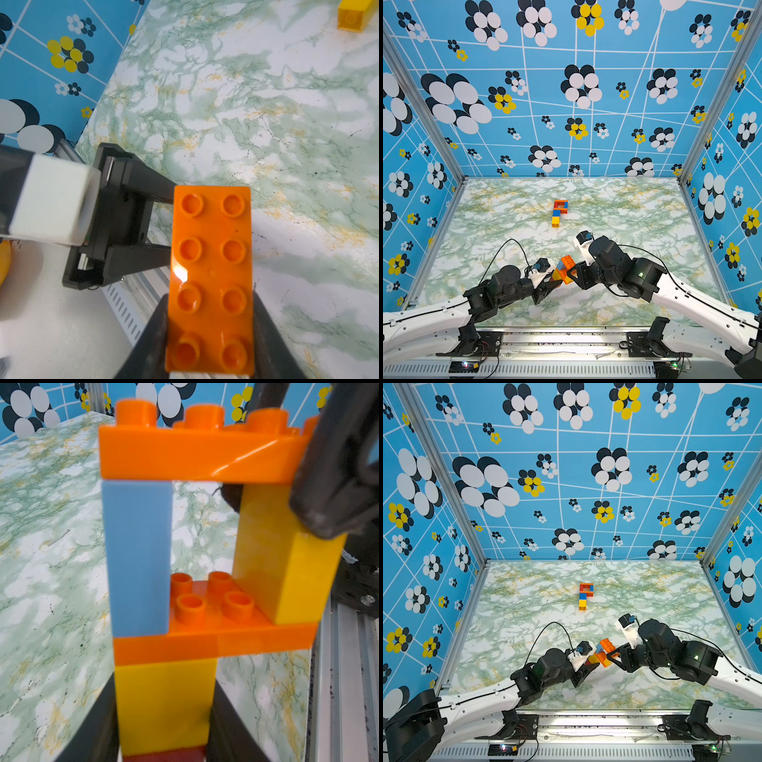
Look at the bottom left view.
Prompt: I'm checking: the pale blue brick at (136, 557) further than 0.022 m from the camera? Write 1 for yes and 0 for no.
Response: 1

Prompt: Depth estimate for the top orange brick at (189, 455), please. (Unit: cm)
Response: 4.7 cm

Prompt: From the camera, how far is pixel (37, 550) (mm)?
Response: 275 mm

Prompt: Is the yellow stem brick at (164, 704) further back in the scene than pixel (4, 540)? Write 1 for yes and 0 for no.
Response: 0

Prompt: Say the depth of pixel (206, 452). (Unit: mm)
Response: 47 mm

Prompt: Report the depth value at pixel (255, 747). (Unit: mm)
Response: 64 mm

